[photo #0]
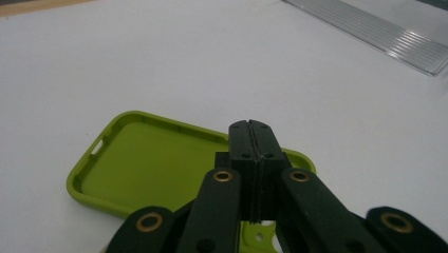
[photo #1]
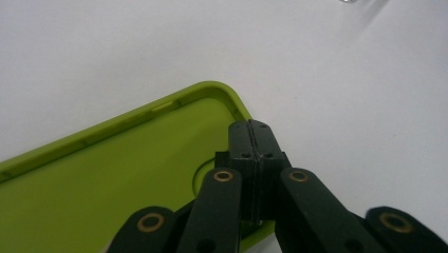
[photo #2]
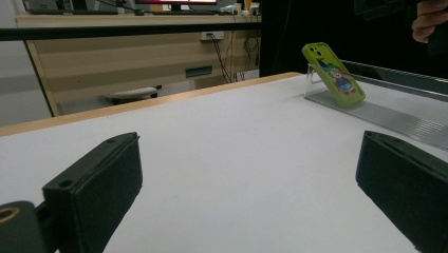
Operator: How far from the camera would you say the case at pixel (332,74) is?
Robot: 44.9 centimeters
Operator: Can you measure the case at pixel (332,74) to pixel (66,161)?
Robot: 46.3 centimeters
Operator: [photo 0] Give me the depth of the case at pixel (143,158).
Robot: 16.8 centimeters
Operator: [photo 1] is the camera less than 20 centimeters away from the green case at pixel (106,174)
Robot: yes
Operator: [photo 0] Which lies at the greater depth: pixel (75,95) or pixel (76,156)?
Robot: pixel (75,95)
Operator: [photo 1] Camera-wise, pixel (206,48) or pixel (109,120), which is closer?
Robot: pixel (109,120)
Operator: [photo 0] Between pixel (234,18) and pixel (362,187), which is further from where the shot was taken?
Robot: pixel (234,18)
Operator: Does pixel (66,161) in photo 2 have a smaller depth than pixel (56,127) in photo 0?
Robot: no
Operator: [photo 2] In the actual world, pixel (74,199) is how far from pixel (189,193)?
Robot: 18.8 centimeters
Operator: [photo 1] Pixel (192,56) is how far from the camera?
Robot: 14.0 centimeters
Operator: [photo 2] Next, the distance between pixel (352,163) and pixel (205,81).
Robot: 178.5 centimeters
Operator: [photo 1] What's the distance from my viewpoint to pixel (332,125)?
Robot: 13.1 centimeters
